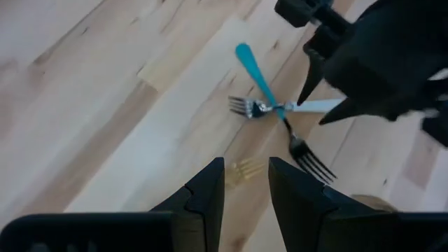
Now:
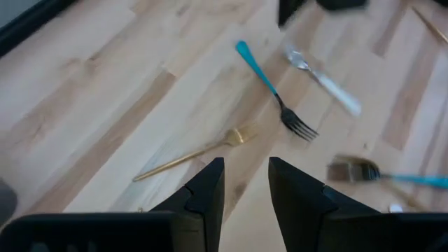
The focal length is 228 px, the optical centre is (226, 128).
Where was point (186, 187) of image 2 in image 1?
on the gripper
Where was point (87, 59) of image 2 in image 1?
[31, 63]
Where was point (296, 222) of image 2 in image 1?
on the gripper
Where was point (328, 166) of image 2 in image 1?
hidden
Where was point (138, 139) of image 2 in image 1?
[106, 180]
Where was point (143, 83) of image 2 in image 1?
[112, 100]
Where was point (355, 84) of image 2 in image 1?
hidden
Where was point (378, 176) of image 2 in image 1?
hidden
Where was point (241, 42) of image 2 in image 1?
[242, 45]
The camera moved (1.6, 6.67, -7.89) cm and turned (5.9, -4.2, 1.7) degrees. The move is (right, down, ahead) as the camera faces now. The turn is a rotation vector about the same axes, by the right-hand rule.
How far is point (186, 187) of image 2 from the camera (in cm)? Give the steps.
Same point in image 1: it moves with the camera, so can't triangulate
Depth ≈ 7.3 cm
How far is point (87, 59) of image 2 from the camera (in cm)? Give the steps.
Same point in image 1: (31, 63)
Lens distortion: small
With the camera's turn undone = (31, 63) rotated by (-5.9, 4.2, -1.7) degrees = (61, 96)
Disparity in y = 96 - 59 = 37 px
Pixels from centre = 96 - 128 = -32 px
Depth = (focal length * move down - pixels from centre * move ahead) / disparity = (228 * 6.67 - (-32) * (-7.89)) / 37 = (1520.76 - 252.48) / 37 = 1268.28 / 37 = 34.3 cm
